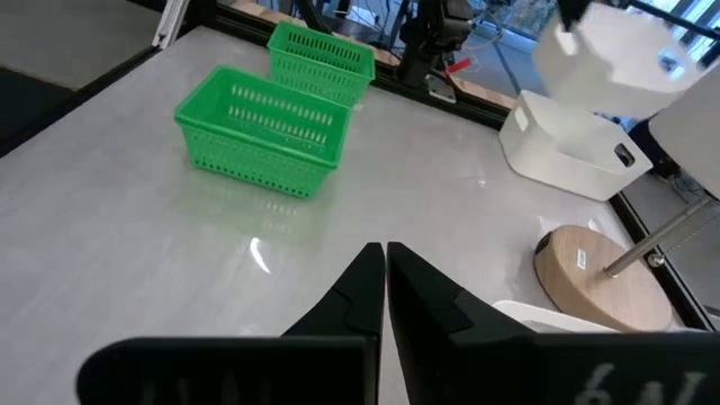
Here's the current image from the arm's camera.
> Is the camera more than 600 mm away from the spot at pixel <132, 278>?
no
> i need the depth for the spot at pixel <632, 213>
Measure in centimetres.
approx. 55.3 cm
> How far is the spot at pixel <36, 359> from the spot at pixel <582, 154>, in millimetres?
approx. 737 mm
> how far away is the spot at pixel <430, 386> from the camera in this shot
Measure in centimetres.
approx. 7.0 cm
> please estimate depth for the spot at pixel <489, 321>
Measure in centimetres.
approx. 6.3 cm
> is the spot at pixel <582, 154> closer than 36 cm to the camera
no
